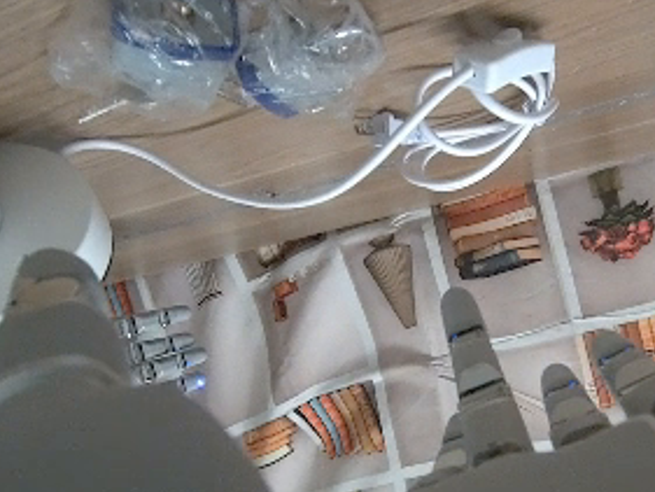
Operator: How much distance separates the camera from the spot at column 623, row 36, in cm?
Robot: 30.1 cm, roughly.
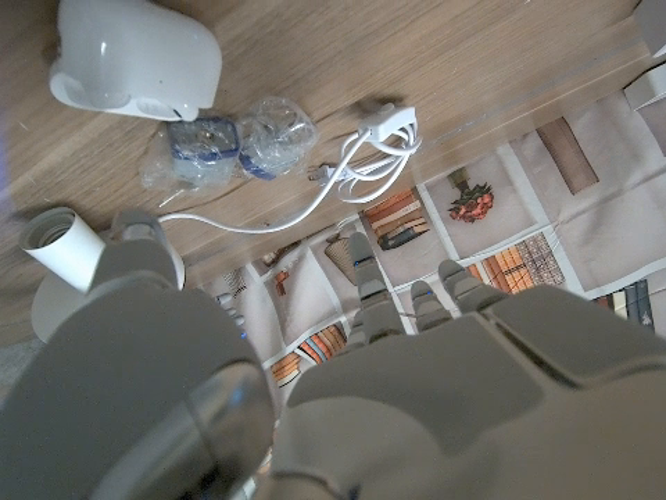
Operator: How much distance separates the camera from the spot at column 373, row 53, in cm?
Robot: 21.1 cm, roughly.
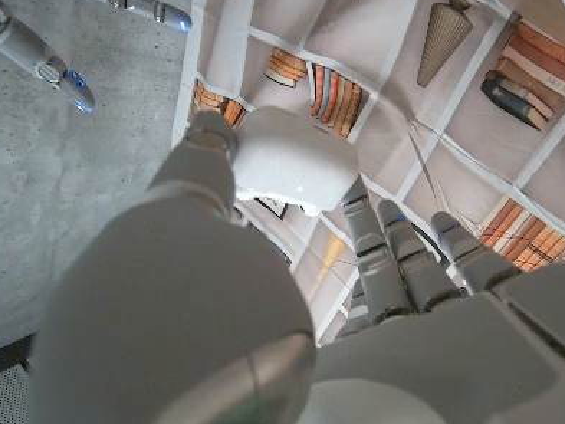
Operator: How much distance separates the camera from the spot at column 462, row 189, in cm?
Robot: 54.9 cm, roughly.
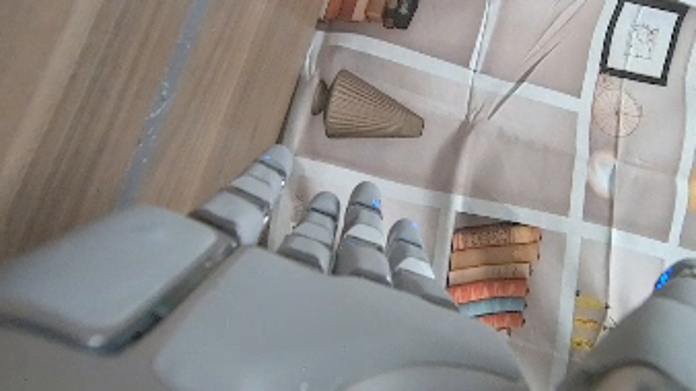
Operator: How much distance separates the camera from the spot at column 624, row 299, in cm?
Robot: 50.1 cm, roughly.
